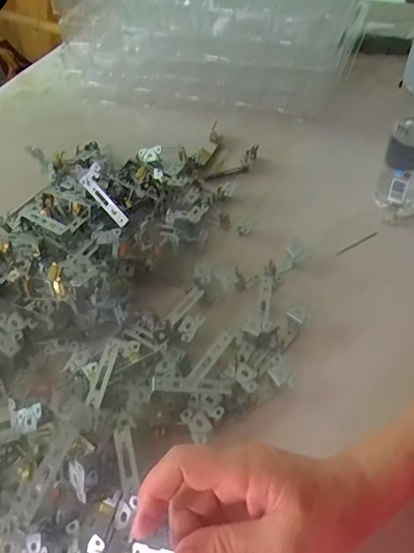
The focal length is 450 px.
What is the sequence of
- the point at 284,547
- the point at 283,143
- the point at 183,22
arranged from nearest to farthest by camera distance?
the point at 284,547 < the point at 183,22 < the point at 283,143

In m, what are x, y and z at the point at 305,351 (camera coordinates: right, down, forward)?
(0.099, 0.075, 0.455)

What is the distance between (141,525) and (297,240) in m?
0.335

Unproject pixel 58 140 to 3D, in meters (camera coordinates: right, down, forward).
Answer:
(-0.238, -0.218, 0.728)

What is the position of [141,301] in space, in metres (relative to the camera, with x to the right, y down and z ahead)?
(-0.070, 0.026, 0.494)

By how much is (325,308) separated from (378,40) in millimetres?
605

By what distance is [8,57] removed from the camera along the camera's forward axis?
2.425 m

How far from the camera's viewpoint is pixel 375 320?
0.475 metres

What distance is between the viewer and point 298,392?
42.7 centimetres

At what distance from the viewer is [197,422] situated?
15.46 inches

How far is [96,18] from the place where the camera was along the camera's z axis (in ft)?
2.176

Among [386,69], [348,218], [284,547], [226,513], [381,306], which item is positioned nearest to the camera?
[284,547]

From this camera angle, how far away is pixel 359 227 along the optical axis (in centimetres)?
54.2

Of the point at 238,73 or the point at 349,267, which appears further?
the point at 238,73

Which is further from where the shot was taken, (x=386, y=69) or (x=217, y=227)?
(x=386, y=69)

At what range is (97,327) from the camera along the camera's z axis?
46.9 cm

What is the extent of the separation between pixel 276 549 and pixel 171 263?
0.325 meters

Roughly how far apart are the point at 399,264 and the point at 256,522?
1.104 ft

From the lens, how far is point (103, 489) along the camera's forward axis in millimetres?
380

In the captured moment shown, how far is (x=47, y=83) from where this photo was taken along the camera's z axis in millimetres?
833

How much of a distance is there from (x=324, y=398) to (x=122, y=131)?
49.3 centimetres

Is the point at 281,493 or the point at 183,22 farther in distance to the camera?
the point at 183,22

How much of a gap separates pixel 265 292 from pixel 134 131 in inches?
14.90
